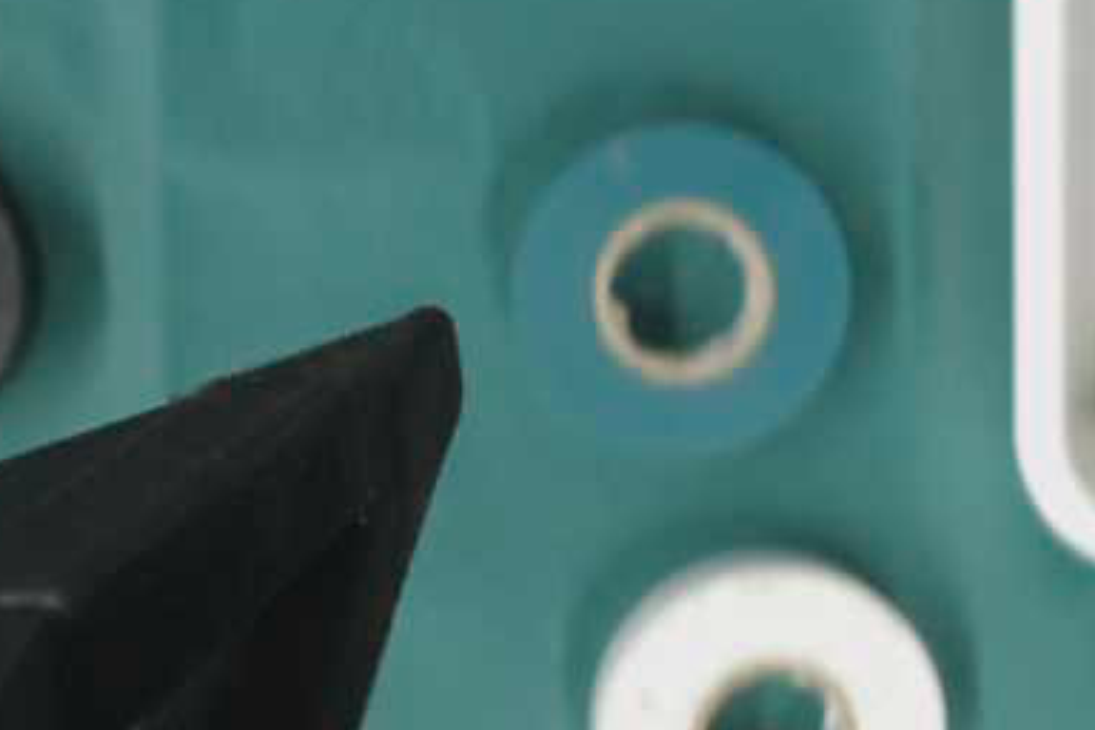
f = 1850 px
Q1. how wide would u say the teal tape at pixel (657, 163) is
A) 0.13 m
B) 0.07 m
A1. B)

